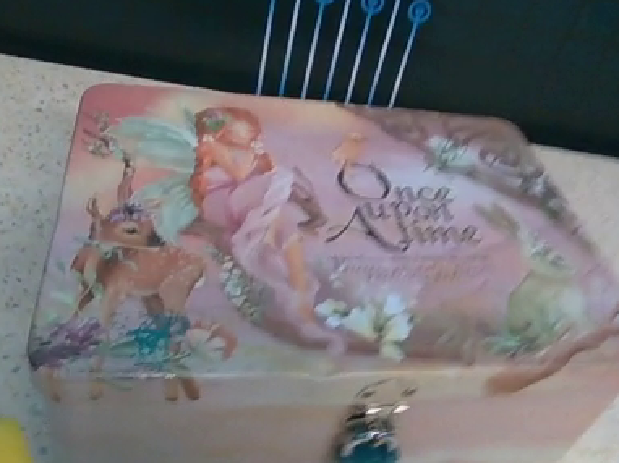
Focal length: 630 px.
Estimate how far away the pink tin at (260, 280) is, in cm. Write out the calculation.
Physical span ≈ 24.3 cm
Edges: (39, 287), (611, 269)
Span in pixels = √((611 - 39)² + (287 - 269)²) = 572 px
Depth = focal length × physical span / span in pixels = 630 × 24.3 / 572 = 26.8 cm
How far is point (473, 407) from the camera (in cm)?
24.7
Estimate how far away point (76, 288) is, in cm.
22.2
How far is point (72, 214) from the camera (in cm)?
24.8
